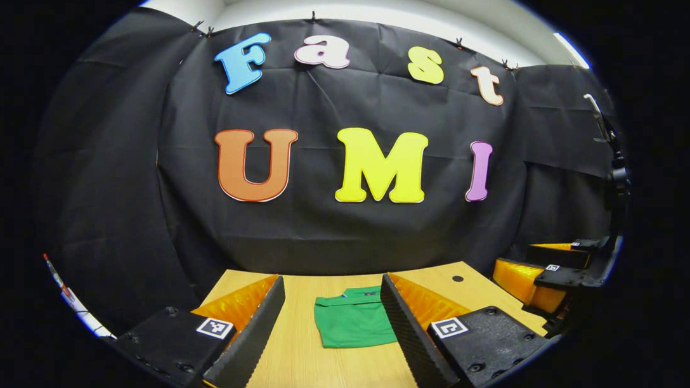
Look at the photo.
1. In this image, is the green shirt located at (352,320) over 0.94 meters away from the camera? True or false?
False.
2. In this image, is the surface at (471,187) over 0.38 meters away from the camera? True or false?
True.
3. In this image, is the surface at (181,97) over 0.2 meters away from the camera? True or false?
True.
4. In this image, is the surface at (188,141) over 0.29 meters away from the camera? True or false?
True.
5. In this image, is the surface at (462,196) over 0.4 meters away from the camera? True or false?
True.
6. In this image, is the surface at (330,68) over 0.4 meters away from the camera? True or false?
True.
